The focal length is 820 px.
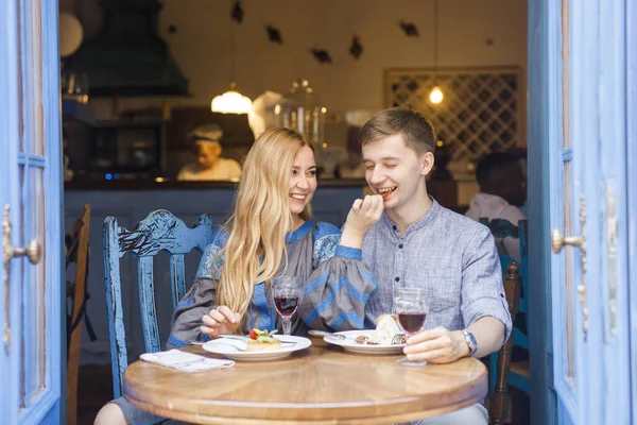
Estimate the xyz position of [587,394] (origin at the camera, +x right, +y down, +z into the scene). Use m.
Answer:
(0.42, 0.29, 1.29)

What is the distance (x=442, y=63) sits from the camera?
22.4 ft

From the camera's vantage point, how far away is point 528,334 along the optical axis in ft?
7.75

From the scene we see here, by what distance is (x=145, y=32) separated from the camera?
19.9 ft

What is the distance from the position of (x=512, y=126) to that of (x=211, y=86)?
8.24 ft

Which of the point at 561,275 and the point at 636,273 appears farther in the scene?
the point at 561,275

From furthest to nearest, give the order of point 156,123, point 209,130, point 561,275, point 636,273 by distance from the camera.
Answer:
point 156,123, point 209,130, point 561,275, point 636,273

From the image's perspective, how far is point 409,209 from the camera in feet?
6.37

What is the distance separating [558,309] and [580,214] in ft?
1.29

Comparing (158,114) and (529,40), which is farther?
(158,114)

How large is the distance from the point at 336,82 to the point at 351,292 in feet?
17.3

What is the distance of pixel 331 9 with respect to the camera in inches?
271

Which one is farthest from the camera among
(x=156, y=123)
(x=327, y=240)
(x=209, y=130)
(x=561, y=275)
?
(x=156, y=123)

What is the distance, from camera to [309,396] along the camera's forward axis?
1208 millimetres

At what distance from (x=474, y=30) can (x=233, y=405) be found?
6079 millimetres

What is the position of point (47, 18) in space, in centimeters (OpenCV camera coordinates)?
(-57, -41, 172)

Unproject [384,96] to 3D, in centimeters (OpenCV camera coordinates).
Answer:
(55, -97, 682)

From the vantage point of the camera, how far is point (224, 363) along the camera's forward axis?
145cm

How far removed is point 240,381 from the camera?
4.31 feet

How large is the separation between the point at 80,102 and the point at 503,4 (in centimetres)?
381

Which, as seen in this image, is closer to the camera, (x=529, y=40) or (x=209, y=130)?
(x=529, y=40)

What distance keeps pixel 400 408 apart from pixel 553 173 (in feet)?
2.32

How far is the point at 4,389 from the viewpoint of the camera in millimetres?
1244
